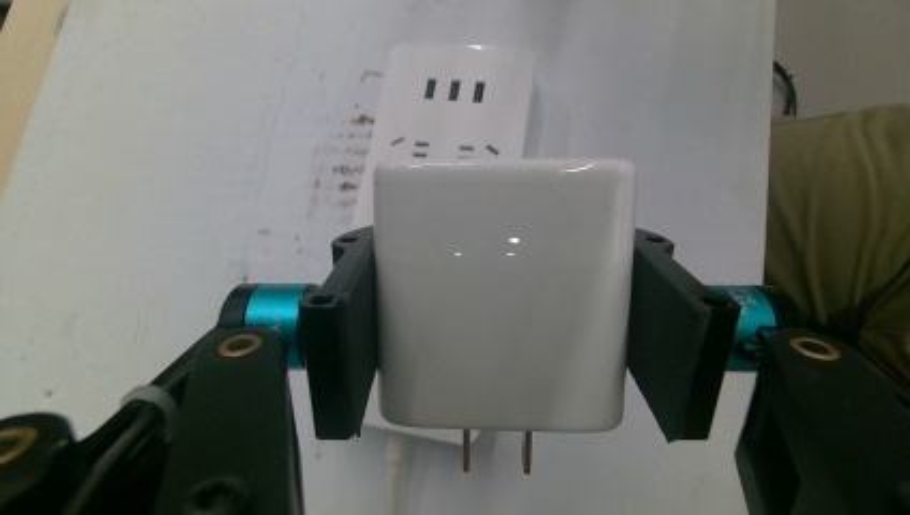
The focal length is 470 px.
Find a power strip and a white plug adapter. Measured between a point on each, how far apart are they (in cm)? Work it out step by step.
Power strip: at (456, 89), depth ≈ 26.2 cm
White plug adapter: at (503, 232), depth ≈ 8.6 cm
Difference in the image plane ≈ 9.1 cm
Depth difference = 26.2 − 8.6 = 17.6 cm
Total distance = √(difference in the image plane² + depth difference²) = √(9.1² + 17.6²) = 19.8 cm
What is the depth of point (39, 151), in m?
0.34
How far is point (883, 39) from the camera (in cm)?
99.7
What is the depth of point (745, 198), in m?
0.25
